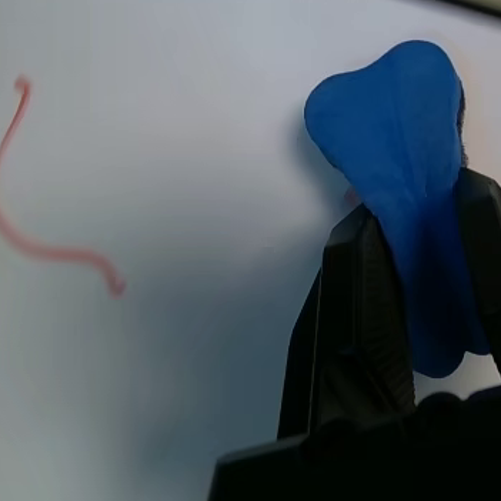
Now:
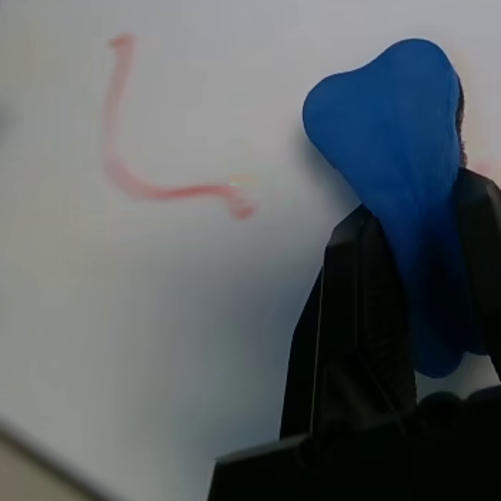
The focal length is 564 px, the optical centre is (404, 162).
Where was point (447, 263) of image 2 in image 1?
moved
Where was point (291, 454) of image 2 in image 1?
on the gripper
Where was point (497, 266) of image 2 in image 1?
on the gripper
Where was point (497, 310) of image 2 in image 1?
on the gripper
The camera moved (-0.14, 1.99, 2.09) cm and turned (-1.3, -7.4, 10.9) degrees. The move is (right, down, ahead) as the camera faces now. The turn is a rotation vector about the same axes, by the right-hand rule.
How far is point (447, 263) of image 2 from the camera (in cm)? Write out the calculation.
Match in image 1: it moved, so can't triangulate
Depth by eye ≈ 12.4 cm
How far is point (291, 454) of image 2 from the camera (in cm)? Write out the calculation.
Match in image 1: it moves with the camera, so can't triangulate
Depth by eye ≈ 6.9 cm
